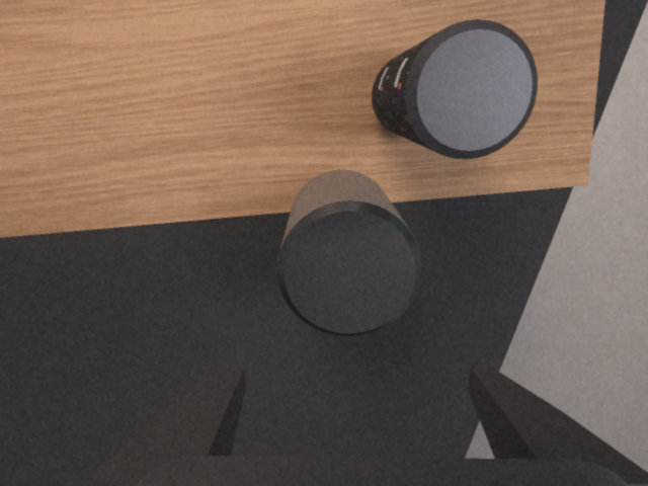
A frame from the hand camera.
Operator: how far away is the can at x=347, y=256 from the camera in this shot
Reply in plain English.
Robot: It's about 220 mm away.
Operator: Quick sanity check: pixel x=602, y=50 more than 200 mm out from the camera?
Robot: Yes
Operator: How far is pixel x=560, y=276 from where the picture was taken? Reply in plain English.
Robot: 1078 mm.
